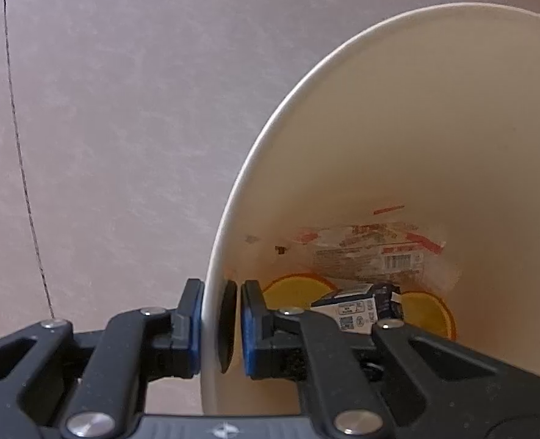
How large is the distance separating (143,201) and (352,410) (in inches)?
13.15

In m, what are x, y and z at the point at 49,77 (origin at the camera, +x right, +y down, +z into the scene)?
(-0.215, -0.137, 0.393)

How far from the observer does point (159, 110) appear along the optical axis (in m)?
0.39

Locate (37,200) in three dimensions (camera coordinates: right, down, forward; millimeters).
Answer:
(-209, -15, 374)

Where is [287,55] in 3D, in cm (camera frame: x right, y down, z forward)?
(1.7, -14.7, 39.3)

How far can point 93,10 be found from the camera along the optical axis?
40.4cm

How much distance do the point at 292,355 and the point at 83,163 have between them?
337 mm

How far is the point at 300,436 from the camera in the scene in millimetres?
64

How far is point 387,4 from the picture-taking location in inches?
15.78

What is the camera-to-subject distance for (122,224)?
372 mm

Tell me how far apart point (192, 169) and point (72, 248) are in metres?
0.12

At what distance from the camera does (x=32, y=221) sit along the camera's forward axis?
1.216ft

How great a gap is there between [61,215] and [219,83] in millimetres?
184

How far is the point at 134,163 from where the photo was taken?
1.248 feet

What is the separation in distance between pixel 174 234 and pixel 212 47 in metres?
0.17

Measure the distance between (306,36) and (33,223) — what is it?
30.3 cm

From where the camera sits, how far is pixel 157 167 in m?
0.38

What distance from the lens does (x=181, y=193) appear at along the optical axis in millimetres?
377
